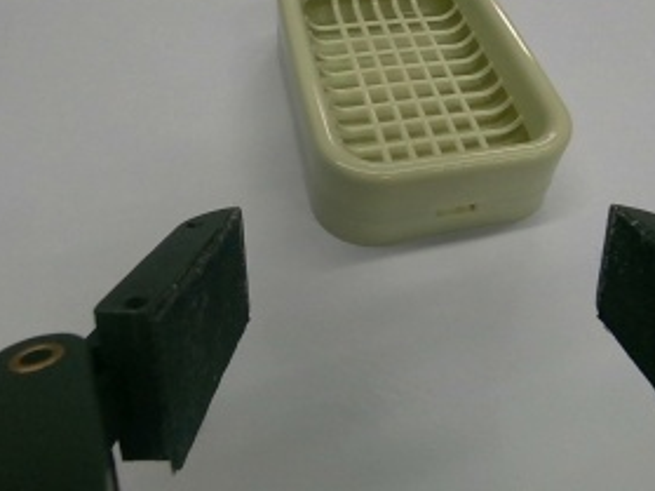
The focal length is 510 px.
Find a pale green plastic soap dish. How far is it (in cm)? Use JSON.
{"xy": [435, 123], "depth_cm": 18.2}
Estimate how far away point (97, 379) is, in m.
0.07
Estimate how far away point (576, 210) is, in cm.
18.4
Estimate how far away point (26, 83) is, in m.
0.20
